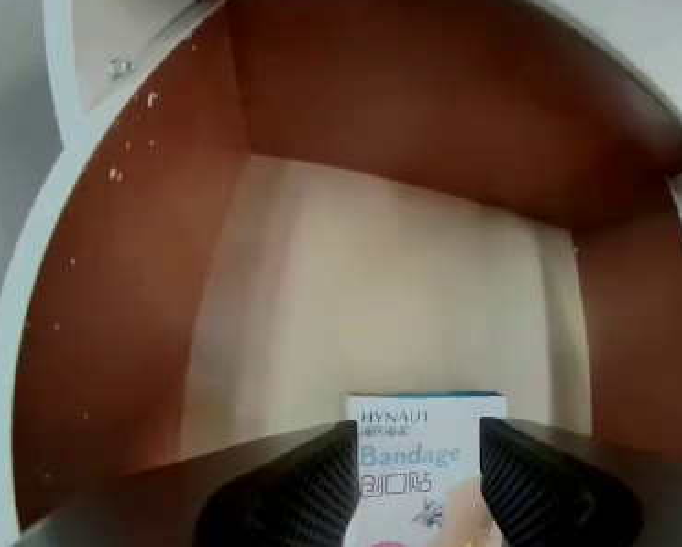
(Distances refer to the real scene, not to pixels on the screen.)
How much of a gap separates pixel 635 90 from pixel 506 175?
0.291 ft

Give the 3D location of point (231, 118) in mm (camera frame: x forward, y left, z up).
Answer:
(136, 58, 78)

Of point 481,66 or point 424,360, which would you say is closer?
point 481,66

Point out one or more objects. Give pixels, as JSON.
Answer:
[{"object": "upright bandage box", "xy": [418, 535]}]

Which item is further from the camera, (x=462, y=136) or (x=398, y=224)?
(x=398, y=224)

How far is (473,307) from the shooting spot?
15.6 centimetres

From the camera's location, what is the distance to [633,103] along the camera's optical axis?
7.8 centimetres

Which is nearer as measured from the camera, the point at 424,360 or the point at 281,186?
the point at 424,360

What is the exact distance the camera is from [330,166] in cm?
17.2

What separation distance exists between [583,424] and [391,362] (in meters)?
0.161

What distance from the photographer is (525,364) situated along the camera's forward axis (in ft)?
0.483

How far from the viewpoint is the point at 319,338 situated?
14.3 cm

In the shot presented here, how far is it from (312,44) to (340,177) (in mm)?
78

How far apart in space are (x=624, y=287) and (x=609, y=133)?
0.362ft

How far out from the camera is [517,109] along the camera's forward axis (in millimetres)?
109

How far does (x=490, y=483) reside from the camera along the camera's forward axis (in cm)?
7.2

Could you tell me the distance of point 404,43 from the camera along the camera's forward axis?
0.097 m

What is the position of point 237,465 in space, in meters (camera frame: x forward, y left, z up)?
(0.063, 0.028, -0.047)
